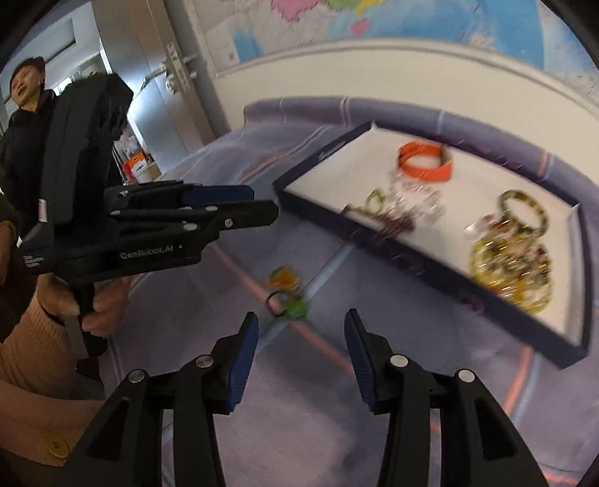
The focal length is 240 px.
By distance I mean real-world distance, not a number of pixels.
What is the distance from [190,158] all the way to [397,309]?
1.454 ft

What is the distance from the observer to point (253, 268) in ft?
0.627

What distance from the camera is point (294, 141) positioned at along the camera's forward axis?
0.345 metres

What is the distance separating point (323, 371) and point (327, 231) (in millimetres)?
113

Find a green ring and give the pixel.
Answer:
(375, 196)

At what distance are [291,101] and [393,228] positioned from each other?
39.7cm

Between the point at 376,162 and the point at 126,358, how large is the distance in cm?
33.0

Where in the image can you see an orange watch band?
(425, 165)

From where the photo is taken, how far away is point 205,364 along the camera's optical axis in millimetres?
70

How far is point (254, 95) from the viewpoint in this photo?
0.523 meters

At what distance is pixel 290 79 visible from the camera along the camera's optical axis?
1.361 ft

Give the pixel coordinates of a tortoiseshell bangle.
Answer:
(523, 208)

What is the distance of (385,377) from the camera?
0.068 meters

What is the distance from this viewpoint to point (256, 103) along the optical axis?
1.655 ft

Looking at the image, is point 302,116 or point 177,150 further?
point 177,150

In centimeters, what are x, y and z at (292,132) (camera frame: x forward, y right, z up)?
(37.1, -1.1, 19.0)

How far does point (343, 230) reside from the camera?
0.178 meters

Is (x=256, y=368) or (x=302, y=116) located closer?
(x=256, y=368)

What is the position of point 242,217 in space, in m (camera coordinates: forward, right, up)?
(0.141, -0.035, 0.016)

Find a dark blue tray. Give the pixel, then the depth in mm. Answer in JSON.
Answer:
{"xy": [414, 258], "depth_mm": 137}

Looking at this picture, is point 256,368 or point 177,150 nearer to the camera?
point 256,368
